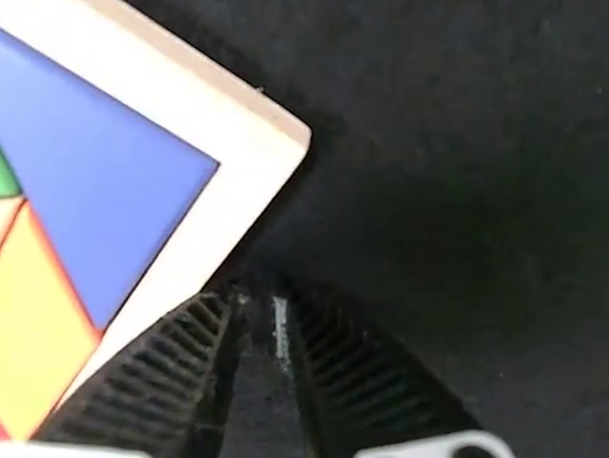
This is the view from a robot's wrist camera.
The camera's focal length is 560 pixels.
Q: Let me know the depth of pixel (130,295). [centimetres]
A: Approximately 12cm.
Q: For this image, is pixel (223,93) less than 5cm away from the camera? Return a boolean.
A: false
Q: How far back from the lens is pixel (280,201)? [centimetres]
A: Around 11cm.
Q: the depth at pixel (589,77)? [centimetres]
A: 9cm or so.
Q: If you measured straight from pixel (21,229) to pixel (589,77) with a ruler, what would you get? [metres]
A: Roughly 0.11m.
